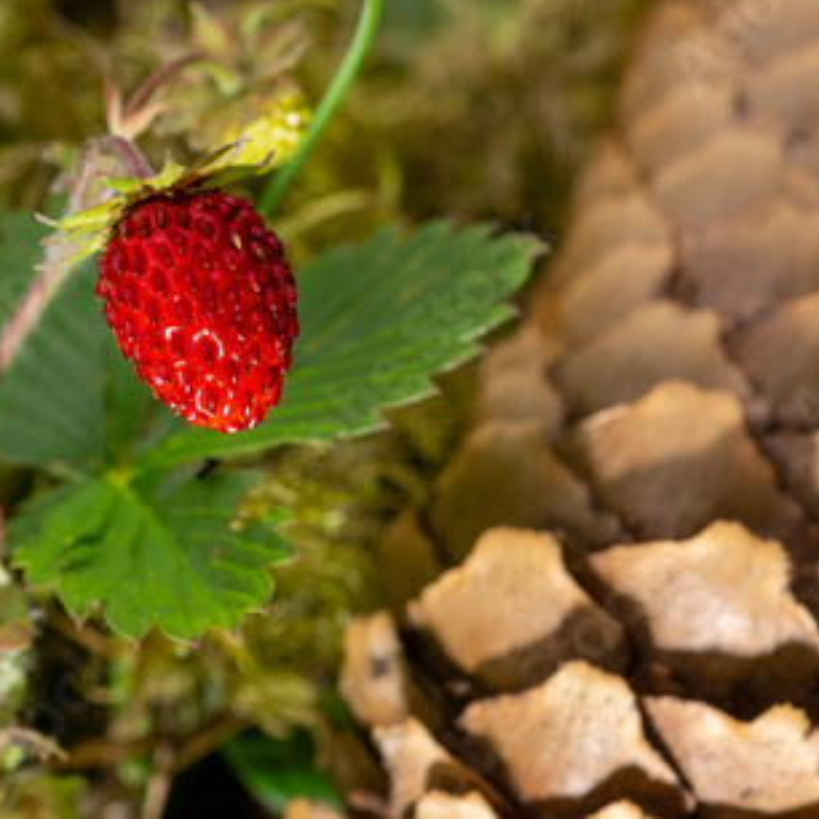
Can you estimate how wide the wild strawberry actually is? Measure in centimeters. A rough figure will do. Just the number.
1
